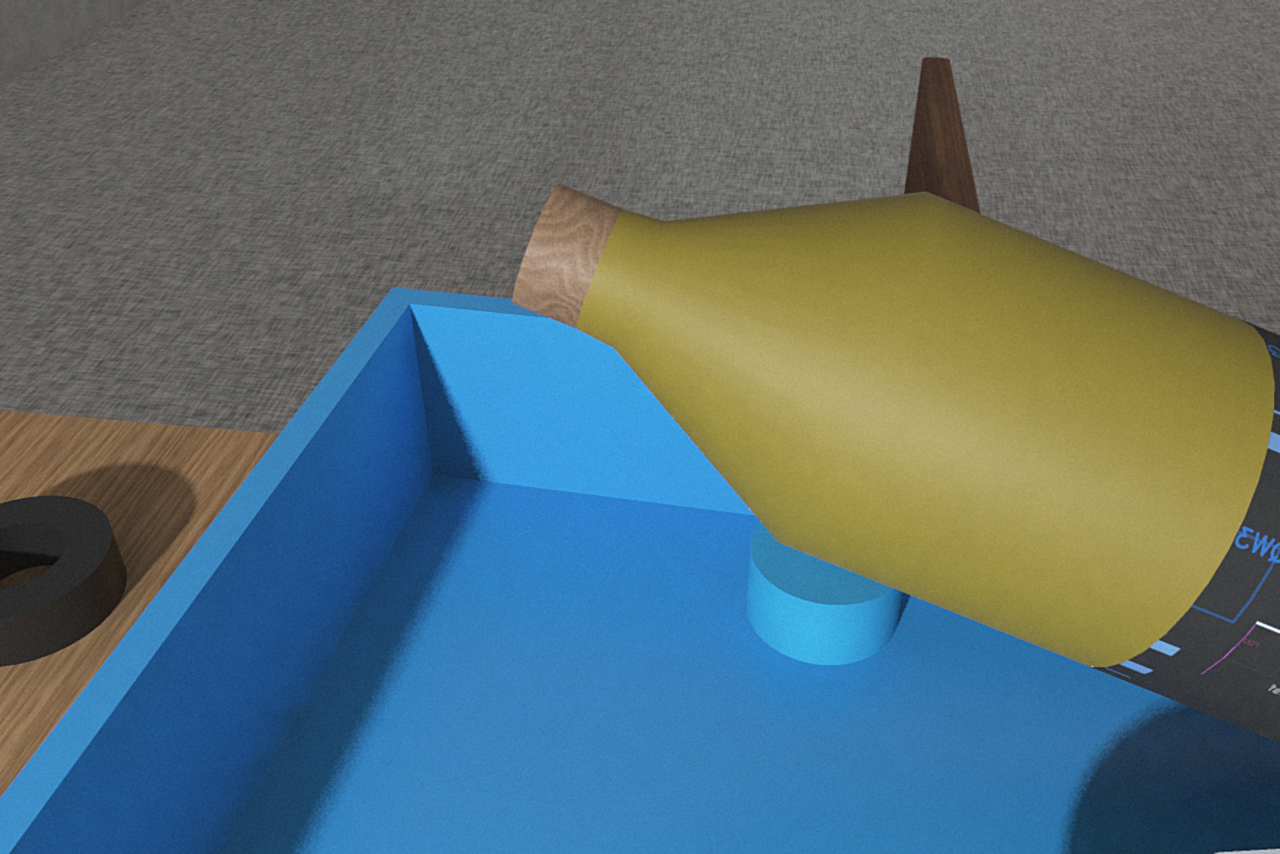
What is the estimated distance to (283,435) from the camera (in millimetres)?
330

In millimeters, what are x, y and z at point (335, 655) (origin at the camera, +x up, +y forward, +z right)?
(-70, 360, -93)

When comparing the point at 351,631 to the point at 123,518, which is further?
the point at 123,518

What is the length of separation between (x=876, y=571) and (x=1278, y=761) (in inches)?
5.99

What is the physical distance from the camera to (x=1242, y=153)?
3.005 m

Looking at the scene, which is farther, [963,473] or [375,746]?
[375,746]

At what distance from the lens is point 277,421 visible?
6.803ft

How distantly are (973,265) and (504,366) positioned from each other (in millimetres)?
194

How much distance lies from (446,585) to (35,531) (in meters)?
0.138

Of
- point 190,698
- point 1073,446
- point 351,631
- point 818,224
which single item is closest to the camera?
point 1073,446

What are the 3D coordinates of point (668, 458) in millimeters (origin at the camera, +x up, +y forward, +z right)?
(-11, 405, 10)

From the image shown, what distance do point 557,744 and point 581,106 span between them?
10.278 ft

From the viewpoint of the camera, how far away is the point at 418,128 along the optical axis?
3176 millimetres

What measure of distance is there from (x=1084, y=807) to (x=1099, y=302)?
5.79 inches

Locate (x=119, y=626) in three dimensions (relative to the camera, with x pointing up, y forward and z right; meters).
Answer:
(-0.064, 0.374, -0.166)

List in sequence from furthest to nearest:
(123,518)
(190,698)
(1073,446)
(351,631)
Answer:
(123,518) → (351,631) → (190,698) → (1073,446)

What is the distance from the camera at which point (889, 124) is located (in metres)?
3.178

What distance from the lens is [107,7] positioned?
3.933m

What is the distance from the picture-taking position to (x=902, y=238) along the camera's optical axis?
0.244 metres

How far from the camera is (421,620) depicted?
0.372 m

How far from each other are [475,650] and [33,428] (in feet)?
0.736

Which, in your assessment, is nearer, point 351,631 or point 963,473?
point 963,473

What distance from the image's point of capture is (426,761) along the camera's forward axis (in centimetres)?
32.7
